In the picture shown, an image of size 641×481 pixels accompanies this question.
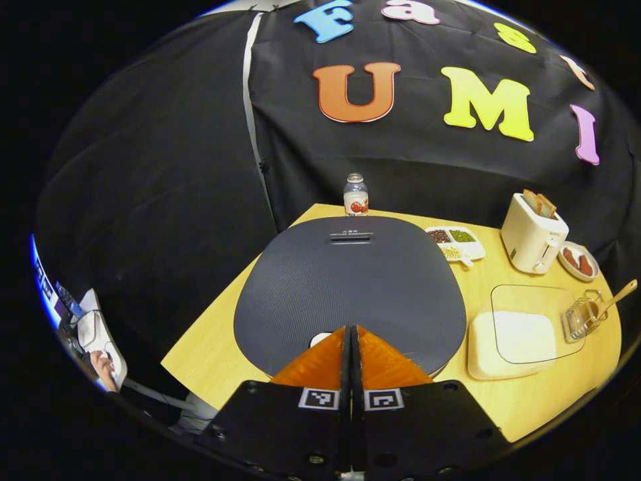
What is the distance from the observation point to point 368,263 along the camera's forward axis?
19.7 cm

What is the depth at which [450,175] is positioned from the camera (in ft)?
1.869

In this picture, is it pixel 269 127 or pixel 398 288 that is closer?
pixel 398 288

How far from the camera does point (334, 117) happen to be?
609 mm

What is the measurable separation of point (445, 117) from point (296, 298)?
2.266 ft

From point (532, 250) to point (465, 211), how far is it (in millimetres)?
355

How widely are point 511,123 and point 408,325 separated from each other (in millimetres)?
753

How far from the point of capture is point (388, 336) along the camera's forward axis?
0.135m

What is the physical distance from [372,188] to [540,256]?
0.582 metres

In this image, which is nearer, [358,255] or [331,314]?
[331,314]

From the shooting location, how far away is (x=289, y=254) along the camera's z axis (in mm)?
224

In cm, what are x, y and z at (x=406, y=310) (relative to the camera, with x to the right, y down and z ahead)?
(6.6, 6.3, 14.9)

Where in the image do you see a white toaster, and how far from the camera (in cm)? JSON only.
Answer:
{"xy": [531, 237], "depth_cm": 28.7}

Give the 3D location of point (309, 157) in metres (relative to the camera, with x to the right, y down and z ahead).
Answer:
(-0.050, -0.341, 0.724)

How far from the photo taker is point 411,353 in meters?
0.120

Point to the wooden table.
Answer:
(521, 401)

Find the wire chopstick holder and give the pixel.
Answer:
(577, 320)

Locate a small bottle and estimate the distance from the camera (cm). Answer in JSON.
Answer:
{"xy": [355, 194], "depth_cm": 50.6}

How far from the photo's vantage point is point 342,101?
0.564 meters

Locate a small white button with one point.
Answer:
(319, 338)

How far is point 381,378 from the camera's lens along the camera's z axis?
0.074 meters

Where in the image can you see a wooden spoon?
[621, 294]

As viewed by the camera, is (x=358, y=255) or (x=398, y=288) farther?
(x=358, y=255)
